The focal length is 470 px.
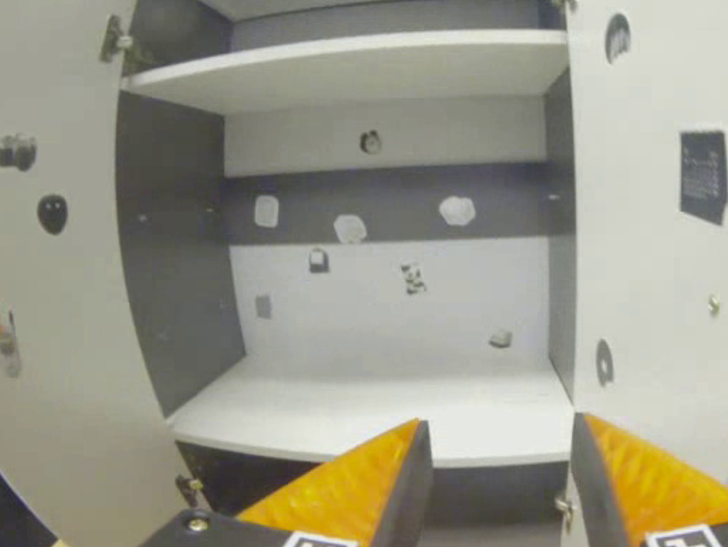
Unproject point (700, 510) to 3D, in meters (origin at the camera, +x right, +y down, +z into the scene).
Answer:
(0.068, 0.064, 0.068)

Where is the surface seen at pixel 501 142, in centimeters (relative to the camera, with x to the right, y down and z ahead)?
(16.3, -18.1, 51.5)

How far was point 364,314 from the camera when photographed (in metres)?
0.61

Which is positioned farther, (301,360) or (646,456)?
(301,360)

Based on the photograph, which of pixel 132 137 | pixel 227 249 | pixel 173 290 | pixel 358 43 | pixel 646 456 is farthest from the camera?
pixel 227 249

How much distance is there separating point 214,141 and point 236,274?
0.672 feet

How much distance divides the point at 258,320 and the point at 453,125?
1.306ft

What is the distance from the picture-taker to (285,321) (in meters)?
0.64

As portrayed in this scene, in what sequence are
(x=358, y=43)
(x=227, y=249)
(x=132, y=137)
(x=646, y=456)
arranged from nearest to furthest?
(x=646, y=456)
(x=358, y=43)
(x=132, y=137)
(x=227, y=249)

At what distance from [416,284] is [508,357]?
0.559ft

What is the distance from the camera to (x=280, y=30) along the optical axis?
0.53 meters

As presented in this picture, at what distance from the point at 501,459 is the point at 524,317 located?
9.57 inches

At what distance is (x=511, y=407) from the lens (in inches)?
19.05

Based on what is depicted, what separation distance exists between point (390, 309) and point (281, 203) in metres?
0.21

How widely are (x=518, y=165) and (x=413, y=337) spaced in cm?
28.9

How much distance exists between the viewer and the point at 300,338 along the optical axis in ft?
2.09

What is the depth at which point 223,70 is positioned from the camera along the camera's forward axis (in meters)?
0.36

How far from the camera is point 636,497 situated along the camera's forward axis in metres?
0.08

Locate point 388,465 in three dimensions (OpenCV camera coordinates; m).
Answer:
(0.003, 0.060, 0.118)

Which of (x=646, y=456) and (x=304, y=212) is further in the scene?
(x=304, y=212)

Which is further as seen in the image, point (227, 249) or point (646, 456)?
point (227, 249)

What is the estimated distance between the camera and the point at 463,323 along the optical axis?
0.59 m

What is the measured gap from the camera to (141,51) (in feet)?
1.22
